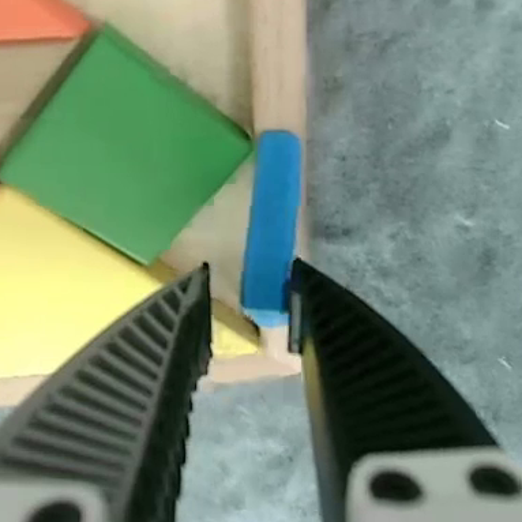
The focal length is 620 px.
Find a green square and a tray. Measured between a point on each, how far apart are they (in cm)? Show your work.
Green square: at (121, 143), depth: about 11.5 cm
Tray: at (275, 14), depth: about 10.6 cm
Gap in the image plane: about 3.6 cm
Depth gap = 11.5 - 10.6 = 0.9 cm
Total distance = sqrt(gap in the image plane^2 + depth gap^2) = sqrt(3.6^2 + 0.9^2) = 3.7 cm
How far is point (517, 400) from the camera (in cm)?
18.9
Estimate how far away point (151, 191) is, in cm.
12.1
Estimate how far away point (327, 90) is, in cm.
12.5
